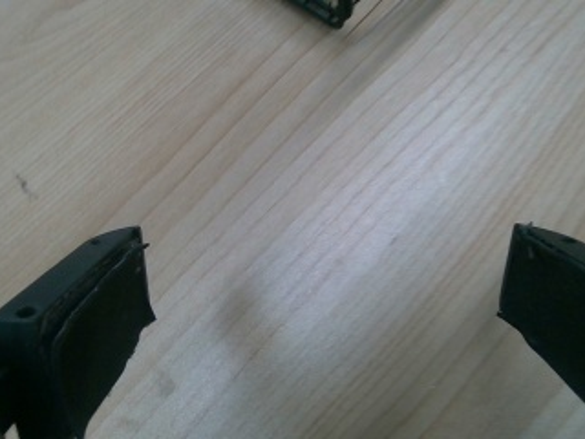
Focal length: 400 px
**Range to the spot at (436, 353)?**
Close to 4.6 inches.

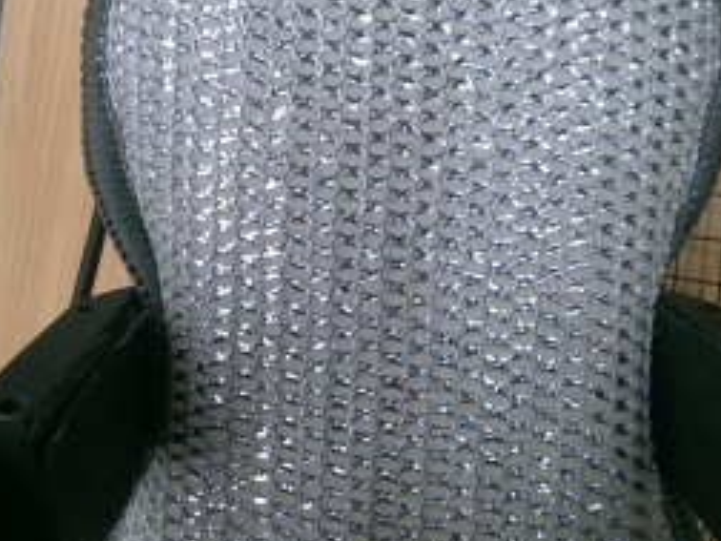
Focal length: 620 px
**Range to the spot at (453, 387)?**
Close to 3.4 inches.

